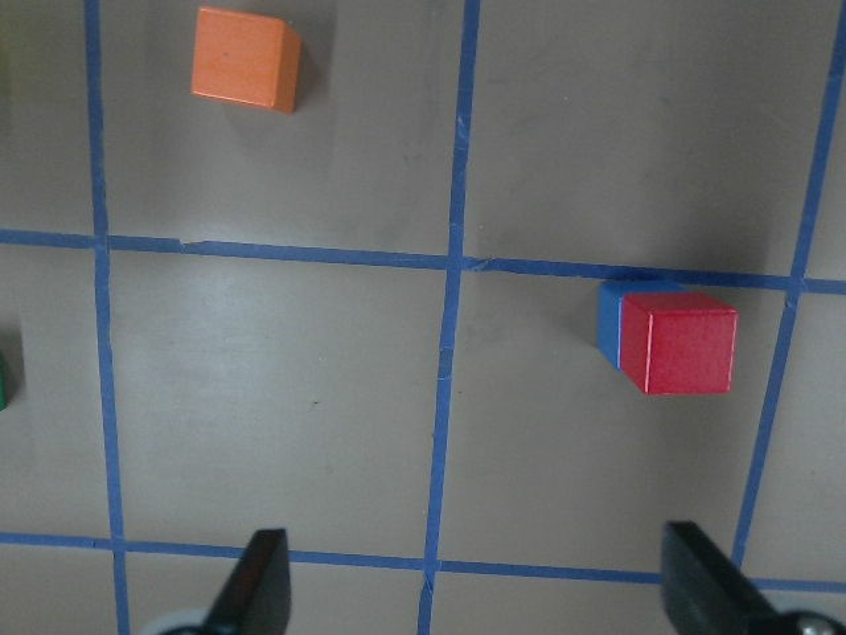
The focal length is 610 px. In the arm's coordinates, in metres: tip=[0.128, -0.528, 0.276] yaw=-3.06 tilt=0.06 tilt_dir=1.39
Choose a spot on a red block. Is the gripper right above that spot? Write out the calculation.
Red block: pixel (677, 347)
Spot straight below the gripper: (449, 331)
Offset right in the image ≈ 0.124 m
Offset up in the image ≈ 0.008 m, after correcting for the viewing angle (in raw pixels, the point is below the landing spot)
Image right, in the arm's axes = (cos(yaw), sin(yaw)) = (cos(-3.06), sin(-3.06)) = (-0.997, -0.082)
Image up, in the arm's axes = (-sin(yaw), cos(yaw)) = (0.082, -0.997)
Move = offset right × image right + offset up × image up = 0.124 × (-0.997, -0.082) + 0.008 × (0.082, -0.997) = (-0.123, -0.018) m
Target = tip + move = (0.128, -0.528) + (-0.123, -0.018) = (0.005, -0.546) m
Length of the move = √((-0.123)² + (-0.018)²) = 0.124 m
Lined up (within 0.02 m)? 0.124 ≥ 0.02, so no
